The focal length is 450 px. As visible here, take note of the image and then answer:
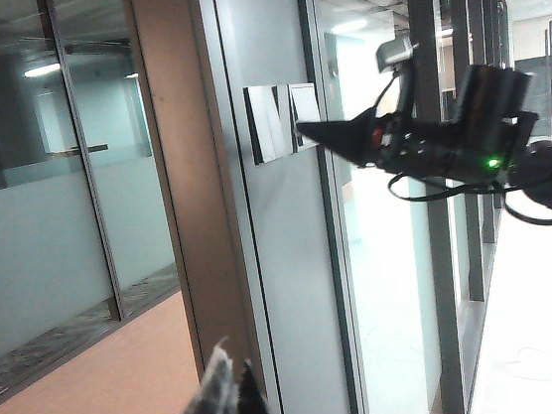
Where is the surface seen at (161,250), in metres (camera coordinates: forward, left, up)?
(3.713, 0.943, -0.359)

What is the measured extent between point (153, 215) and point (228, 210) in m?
3.309

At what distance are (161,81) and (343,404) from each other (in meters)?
0.552

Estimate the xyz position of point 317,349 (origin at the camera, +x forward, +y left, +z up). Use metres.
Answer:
(0.638, -0.058, -0.201)

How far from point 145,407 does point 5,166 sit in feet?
5.291

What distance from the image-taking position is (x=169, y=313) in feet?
11.315

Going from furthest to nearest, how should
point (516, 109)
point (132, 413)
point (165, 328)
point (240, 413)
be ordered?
1. point (165, 328)
2. point (132, 413)
3. point (516, 109)
4. point (240, 413)

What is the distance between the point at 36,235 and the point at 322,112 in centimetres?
265.9

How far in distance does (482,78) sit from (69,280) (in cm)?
306.5

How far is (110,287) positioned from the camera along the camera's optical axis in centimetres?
327.2

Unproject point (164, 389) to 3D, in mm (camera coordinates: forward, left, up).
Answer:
(2454, 601, -984)

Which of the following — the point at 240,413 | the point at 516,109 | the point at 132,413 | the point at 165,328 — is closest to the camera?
the point at 240,413

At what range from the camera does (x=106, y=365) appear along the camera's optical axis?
2.803 meters

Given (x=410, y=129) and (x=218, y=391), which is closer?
(x=218, y=391)

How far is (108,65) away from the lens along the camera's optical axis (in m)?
3.332

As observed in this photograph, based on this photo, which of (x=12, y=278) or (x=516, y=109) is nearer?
(x=516, y=109)

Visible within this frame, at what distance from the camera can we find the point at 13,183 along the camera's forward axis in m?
2.715

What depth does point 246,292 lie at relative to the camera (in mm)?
496

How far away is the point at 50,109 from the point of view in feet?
9.617

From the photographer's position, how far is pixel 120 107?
3.408 metres

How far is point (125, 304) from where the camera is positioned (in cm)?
335.4

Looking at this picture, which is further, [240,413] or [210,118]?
[210,118]

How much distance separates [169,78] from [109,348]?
2933mm
